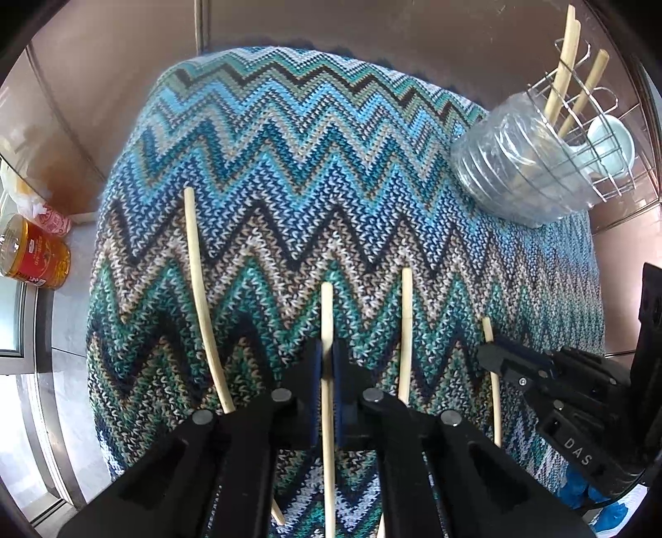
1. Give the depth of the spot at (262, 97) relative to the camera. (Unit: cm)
14.7 cm
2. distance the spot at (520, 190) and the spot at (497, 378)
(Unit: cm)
13.7 cm
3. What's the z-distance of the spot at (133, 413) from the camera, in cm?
8.8 cm
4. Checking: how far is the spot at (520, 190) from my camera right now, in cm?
13.7 cm
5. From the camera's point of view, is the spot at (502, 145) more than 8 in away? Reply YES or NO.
NO
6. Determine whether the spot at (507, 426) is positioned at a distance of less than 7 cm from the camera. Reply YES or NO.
NO
